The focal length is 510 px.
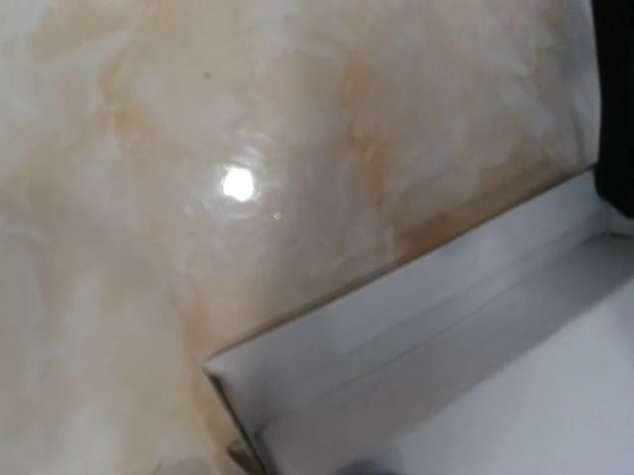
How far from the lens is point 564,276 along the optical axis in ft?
0.43

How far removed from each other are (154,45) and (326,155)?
0.04 m

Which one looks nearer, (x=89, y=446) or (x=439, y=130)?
(x=89, y=446)

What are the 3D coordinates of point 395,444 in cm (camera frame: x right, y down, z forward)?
(1.6, 4.0, 9.3)

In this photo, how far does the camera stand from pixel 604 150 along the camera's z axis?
0.416ft

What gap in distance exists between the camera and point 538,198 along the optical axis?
13.5 centimetres

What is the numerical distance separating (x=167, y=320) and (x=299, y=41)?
0.07m

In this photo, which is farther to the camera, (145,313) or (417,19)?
(417,19)

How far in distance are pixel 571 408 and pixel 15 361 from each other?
0.12 meters

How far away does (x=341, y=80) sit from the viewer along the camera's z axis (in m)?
0.12

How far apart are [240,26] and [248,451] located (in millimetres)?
95

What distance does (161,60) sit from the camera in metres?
0.10

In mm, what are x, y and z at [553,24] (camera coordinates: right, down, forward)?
(76, -67, 143)

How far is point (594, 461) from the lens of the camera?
4.48 inches

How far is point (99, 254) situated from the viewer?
9.7 centimetres

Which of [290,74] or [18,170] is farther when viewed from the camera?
[290,74]

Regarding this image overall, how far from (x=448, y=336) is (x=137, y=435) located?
0.07 metres

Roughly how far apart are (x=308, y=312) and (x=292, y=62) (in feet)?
0.19

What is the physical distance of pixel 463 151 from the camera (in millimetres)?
129

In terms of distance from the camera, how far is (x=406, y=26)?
0.12 meters

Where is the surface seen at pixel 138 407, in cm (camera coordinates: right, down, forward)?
(-3.6, 3.5, 10.0)
